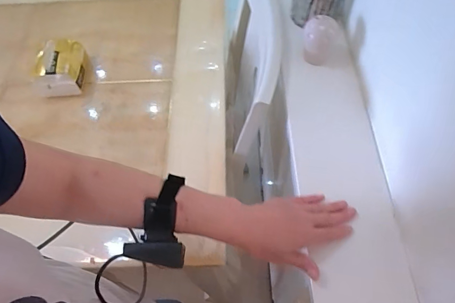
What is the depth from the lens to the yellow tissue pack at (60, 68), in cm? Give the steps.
Opposite edges: (60, 38), (60, 97)
True size across the line of sight ≈ 13.5 cm
Apparent size = 97 − 38 = 59 px
Focal length ≈ 340 px
Depth = focal length × true size ÷ apparent size = 340 × 13.5 ÷ 59 = 77.8 cm
